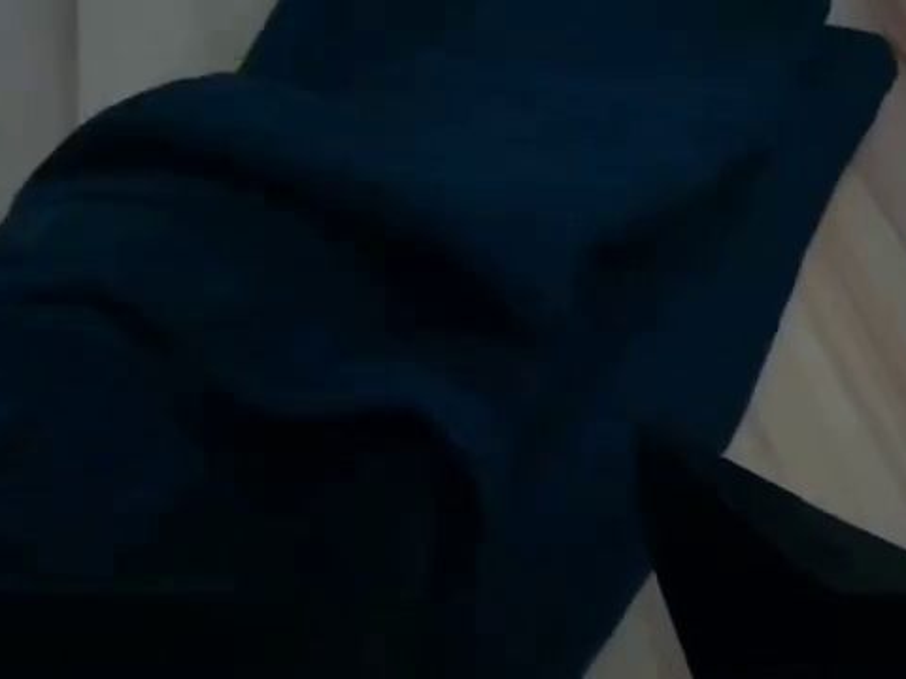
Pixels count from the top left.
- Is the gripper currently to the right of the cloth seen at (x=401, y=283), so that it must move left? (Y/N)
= Y
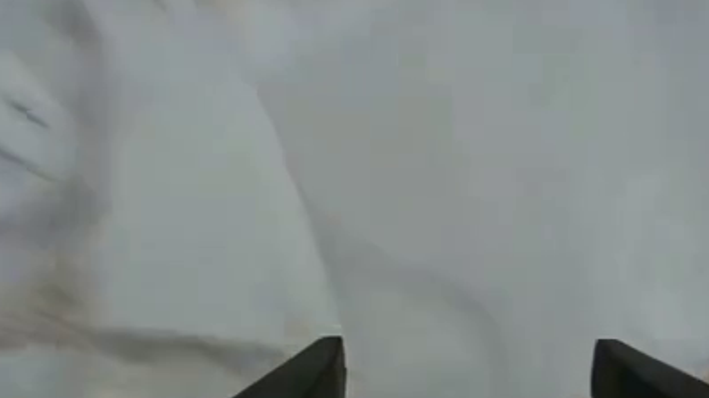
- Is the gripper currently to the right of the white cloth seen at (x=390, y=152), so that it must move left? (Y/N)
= Y
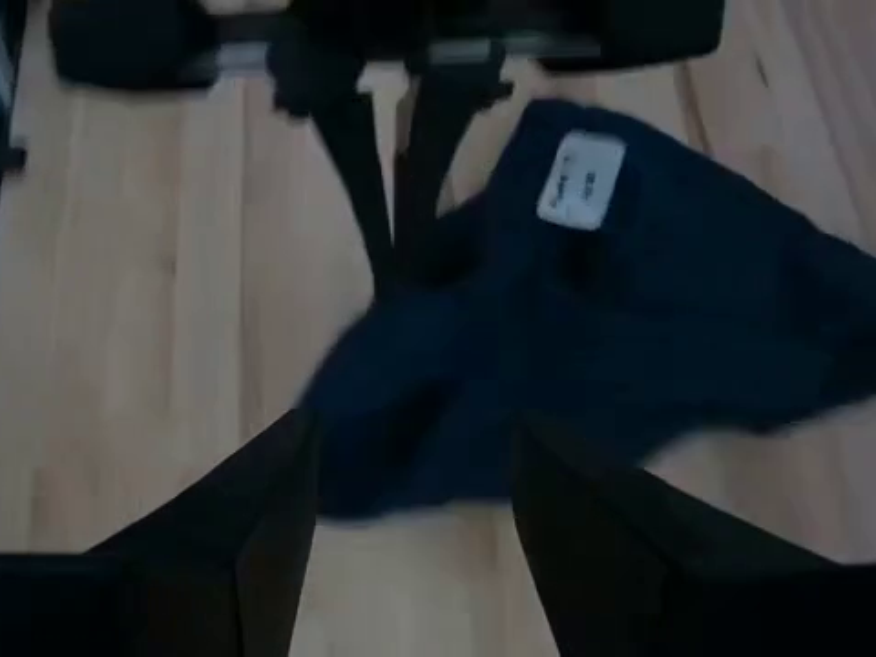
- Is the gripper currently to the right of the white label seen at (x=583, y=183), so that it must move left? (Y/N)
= N
